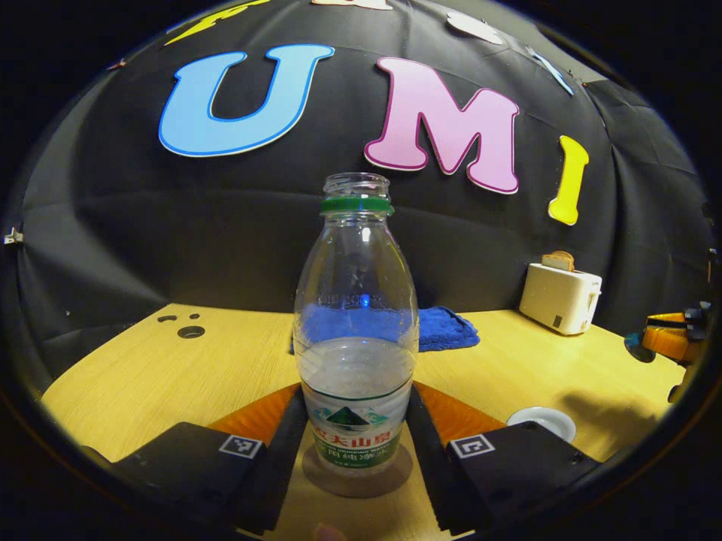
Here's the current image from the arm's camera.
Operator: Determine whether the table at 170,368 is positioned at a distance of less than 40 centimeters from the camera. True or false?
Robot: True
Operator: Could you estimate how far the blue cloth at 444,328 is from the camera?
Robot: 41.4 centimeters
Operator: What's the depth to the bottle at 356,330?
Robot: 9.2 centimeters
Operator: Seen from the camera, which is farther off, pixel 422,128 or pixel 512,327?
Robot: Pixel 512,327
Operator: dist the blue cloth at 444,328 to the table at 170,368?
Robot: 45.8 centimeters
Operator: Identify the one closer to the camera: pixel 377,337 or pixel 366,127.
Robot: Pixel 377,337
Operator: What distance separates pixel 351,279 from the camera?
Robot: 9.3 centimeters
Operator: Is it more than 20 centimeters from the camera to pixel 503,189? True or false?
Robot: True
